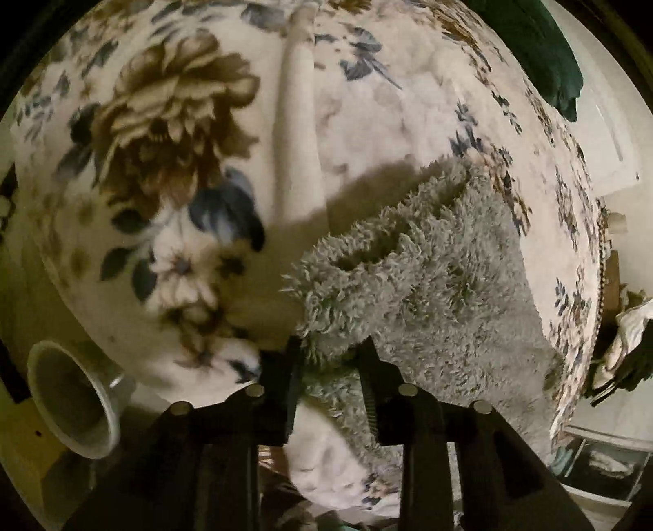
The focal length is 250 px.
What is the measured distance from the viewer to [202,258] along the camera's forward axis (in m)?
0.13

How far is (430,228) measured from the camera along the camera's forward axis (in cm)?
12.5

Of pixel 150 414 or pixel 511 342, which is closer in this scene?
pixel 150 414

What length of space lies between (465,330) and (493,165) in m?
0.19

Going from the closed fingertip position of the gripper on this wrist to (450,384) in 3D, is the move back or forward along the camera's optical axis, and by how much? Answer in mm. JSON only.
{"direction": "forward", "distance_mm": 23}

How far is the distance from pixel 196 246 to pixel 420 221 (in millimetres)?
128

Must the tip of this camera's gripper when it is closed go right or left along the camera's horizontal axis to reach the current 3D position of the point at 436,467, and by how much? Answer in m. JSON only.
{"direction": "right", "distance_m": 0.027}

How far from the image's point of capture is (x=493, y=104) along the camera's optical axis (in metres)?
0.23

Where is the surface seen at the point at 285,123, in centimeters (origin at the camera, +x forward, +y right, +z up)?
(13.1, -2.6, 9.4)

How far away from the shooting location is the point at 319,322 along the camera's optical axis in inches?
4.34

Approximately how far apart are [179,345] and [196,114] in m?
0.15

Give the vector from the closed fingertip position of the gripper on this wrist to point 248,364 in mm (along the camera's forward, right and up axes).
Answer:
(5, -47, -17)

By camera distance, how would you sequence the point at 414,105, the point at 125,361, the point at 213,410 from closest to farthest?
the point at 213,410 → the point at 125,361 → the point at 414,105

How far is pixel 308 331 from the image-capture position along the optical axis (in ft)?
0.36

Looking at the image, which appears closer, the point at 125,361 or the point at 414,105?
the point at 125,361

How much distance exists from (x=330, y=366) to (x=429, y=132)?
0.19m

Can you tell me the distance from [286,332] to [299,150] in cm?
10.6

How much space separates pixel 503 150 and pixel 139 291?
384mm

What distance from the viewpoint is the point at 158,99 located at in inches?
4.40

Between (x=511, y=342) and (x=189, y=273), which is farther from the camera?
(x=511, y=342)

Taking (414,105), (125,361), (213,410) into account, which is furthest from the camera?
(414,105)

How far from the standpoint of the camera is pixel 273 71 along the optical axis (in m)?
0.13

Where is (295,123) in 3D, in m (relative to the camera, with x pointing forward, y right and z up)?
(0.132, -0.020, 0.093)

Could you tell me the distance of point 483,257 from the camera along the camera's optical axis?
0.488 feet

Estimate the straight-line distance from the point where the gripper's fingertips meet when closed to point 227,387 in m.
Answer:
0.07

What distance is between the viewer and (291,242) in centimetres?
14.1

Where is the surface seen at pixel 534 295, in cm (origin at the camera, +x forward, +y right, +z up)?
(23.3, 25.7, -2.3)
